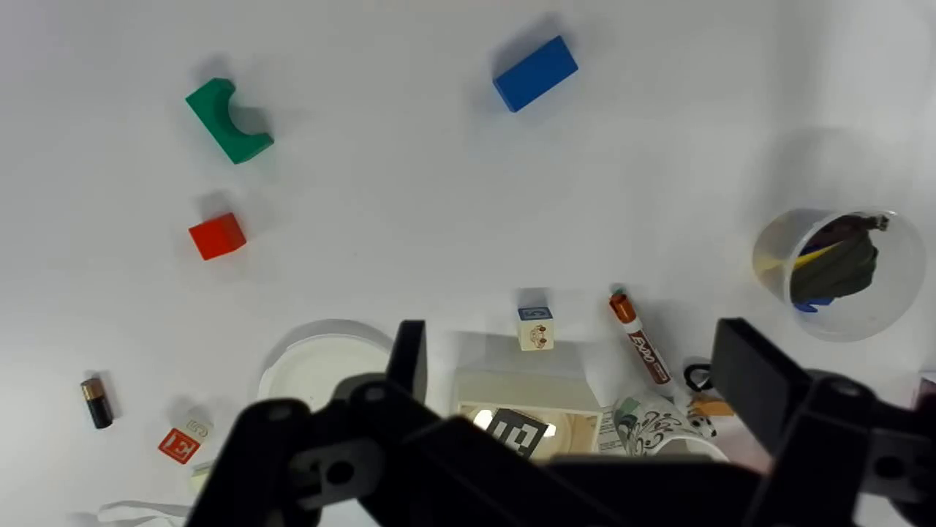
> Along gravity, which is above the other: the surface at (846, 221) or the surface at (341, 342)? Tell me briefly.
The surface at (846, 221) is higher.
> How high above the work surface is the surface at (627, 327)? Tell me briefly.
Its height is 0.6 inches.
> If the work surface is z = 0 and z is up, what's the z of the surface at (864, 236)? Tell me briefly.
It's 2.4 inches up.
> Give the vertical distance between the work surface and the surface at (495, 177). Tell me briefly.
Its height is 0.0 inches.
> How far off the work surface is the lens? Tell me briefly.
It's 18.8 inches up.
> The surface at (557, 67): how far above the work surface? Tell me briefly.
Its height is 1.0 inches.
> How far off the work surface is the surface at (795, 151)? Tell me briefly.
It's 0.0 inches up.
